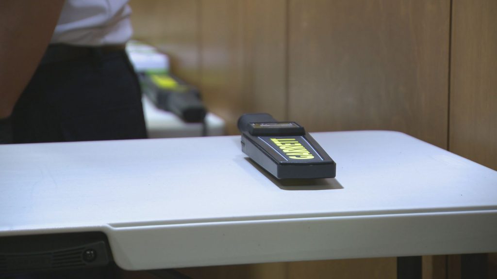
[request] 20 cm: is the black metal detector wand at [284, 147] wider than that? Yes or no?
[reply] no
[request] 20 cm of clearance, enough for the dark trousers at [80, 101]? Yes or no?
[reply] no
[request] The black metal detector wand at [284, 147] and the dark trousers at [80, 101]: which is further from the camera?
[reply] Farther: the dark trousers
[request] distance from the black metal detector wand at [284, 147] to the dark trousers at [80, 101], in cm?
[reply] About 78.3 cm apart.
